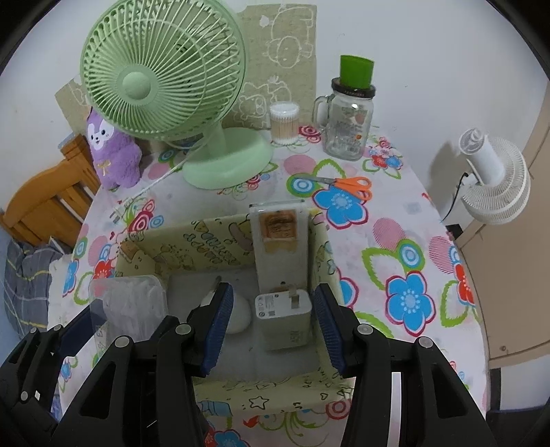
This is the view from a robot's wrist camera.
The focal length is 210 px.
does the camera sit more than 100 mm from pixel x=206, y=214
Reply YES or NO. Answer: YES.
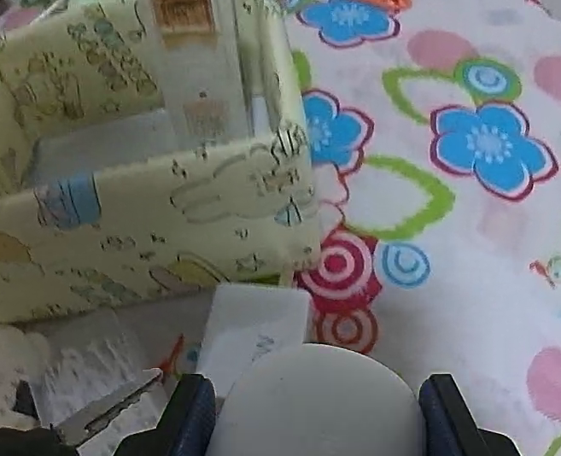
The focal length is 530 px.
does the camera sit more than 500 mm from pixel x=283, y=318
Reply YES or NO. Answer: NO.
